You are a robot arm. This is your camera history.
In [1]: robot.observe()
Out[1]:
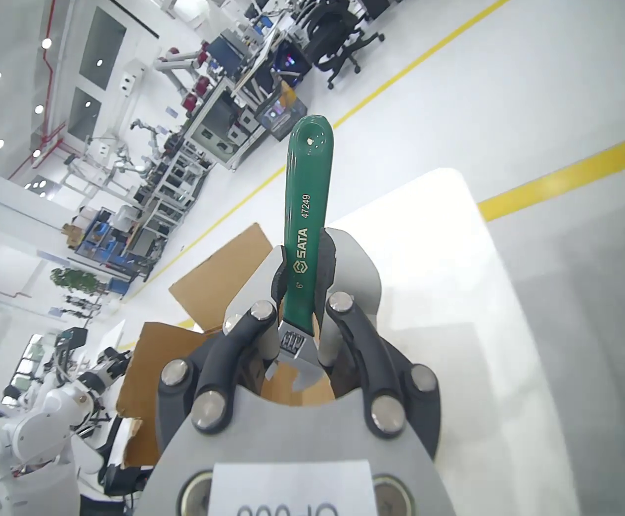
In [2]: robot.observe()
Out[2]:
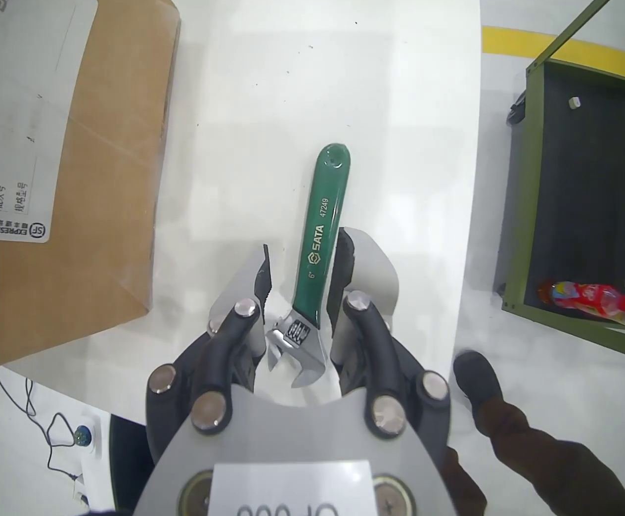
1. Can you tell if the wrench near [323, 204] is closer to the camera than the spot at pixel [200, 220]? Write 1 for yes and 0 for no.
1
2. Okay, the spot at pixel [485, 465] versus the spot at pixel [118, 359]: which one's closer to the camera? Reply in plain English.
It's the spot at pixel [118, 359].
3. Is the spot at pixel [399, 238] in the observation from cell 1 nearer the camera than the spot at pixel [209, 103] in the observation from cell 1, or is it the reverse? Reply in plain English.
The spot at pixel [399, 238] in the observation from cell 1, it seems.
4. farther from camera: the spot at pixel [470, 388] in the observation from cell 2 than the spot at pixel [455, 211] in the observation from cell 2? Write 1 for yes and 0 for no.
1
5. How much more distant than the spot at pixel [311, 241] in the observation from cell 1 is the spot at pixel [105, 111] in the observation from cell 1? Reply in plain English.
The spot at pixel [105, 111] in the observation from cell 1 is farther by 5.33 m.
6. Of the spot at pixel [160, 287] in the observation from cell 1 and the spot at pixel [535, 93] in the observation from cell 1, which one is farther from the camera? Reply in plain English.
The spot at pixel [160, 287] in the observation from cell 1 lies farther out.
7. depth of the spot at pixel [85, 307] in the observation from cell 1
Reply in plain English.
I'd say 5.61 m.
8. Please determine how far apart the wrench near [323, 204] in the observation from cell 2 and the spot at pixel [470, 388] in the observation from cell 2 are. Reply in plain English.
Roughly 0.80 m.
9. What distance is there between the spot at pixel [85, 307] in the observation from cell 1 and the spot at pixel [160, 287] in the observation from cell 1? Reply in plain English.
3.69 m
